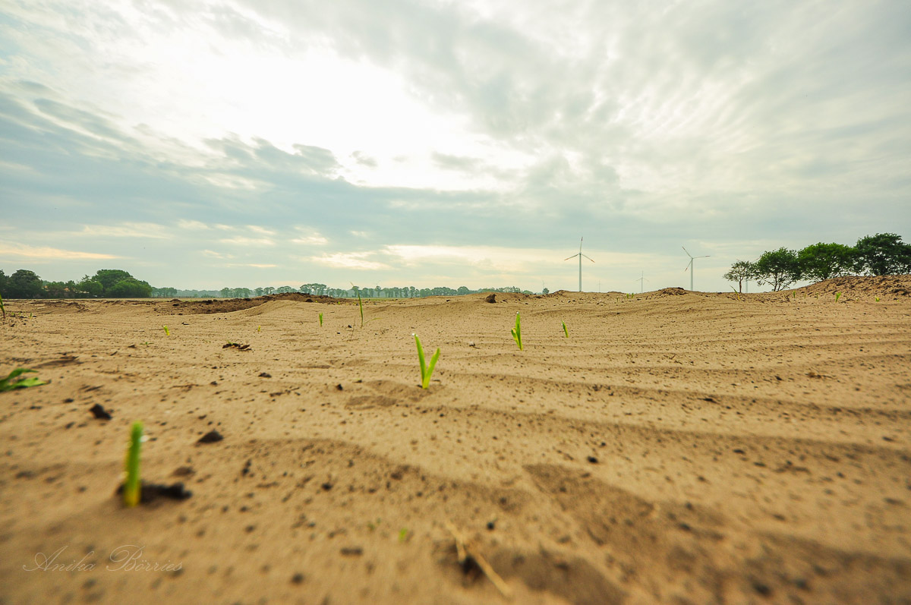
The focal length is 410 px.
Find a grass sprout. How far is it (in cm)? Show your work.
Location: (133, 467)
Edge pixels: (130, 505), (136, 422)
Span in pixels = sqrt((136 - 130)**2 + (505 - 422)**2) = 83 px
Physical span ~ 4.0 cm
Distance = focal length * physical span / span in pixels = 410 * 4.0 / 83 = 19.8 cm
